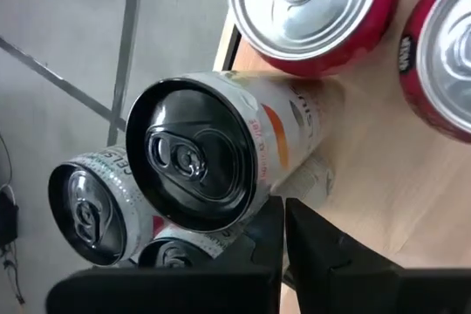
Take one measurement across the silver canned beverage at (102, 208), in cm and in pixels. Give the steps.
Physical size ~ 5.1 cm
Opposite edges: (75, 158), (129, 258)
Apparent size = sqrt((129 - 75)**2 + (258 - 158)**2) = 114 px
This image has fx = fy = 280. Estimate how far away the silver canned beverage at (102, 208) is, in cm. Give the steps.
Distance from the camera = focal length * physical size / apparent size = 280 * 5.1 / 114 = 12.5 cm
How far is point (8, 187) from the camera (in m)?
2.45
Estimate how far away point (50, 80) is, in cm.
179.0
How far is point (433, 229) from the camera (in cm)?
25.5
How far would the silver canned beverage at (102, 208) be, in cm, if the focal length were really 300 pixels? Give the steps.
Distance from the camera = focal length * physical size / apparent size = 300 * 5.1 / 114 = 13.4 cm
